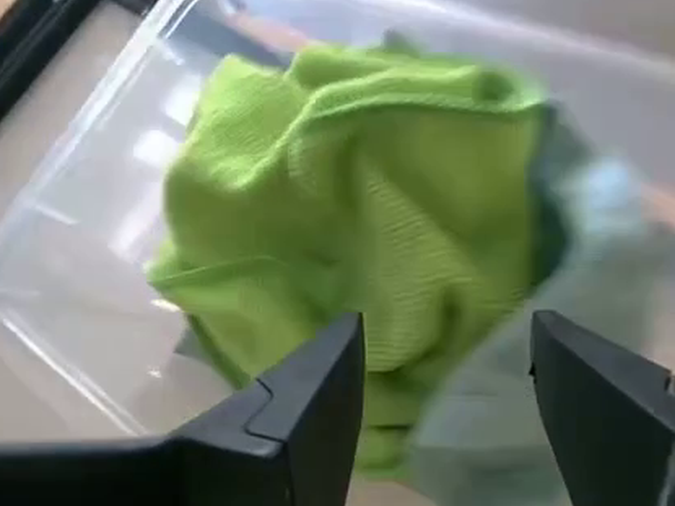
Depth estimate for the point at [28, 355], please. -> 41.6 cm
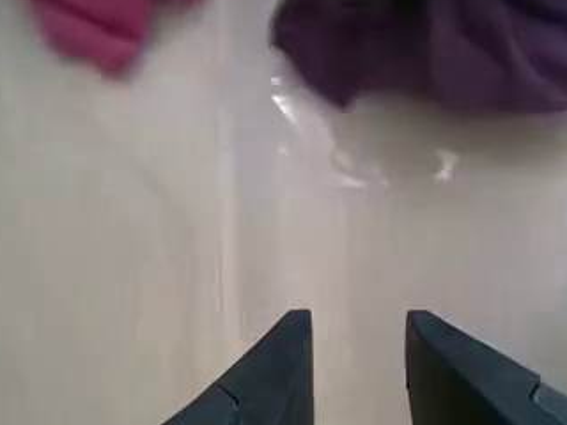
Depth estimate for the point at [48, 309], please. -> 43.5 cm
